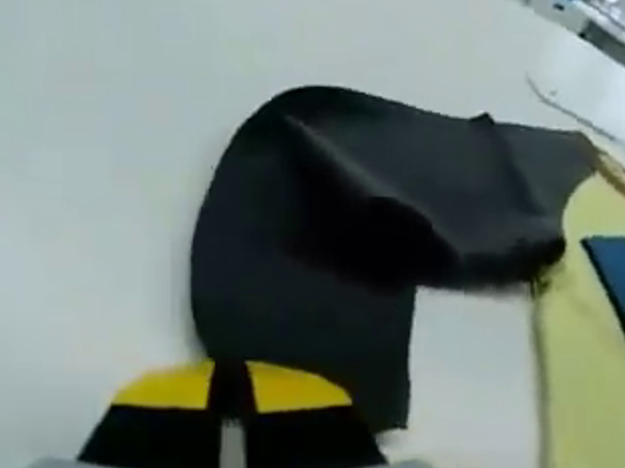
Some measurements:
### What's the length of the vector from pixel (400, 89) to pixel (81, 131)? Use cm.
That's roughly 22.0 cm.

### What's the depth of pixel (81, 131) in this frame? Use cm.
Pixel (81, 131) sits about 17.8 cm away.

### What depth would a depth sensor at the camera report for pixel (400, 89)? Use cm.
Roughly 29.5 cm.

